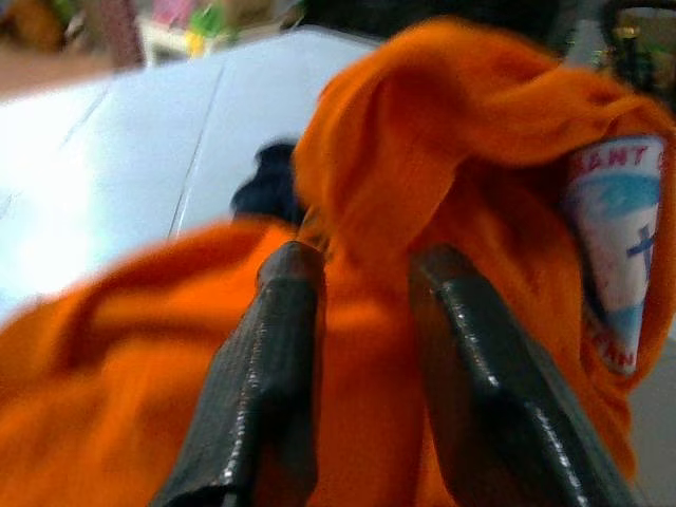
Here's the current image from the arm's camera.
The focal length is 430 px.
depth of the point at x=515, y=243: 12.2 centimeters.
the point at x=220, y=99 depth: 47.1 centimeters.
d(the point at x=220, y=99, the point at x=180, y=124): 7.3 centimeters.
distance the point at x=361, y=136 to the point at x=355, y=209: 1.8 centimeters.
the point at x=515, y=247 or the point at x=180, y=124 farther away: The point at x=180, y=124.
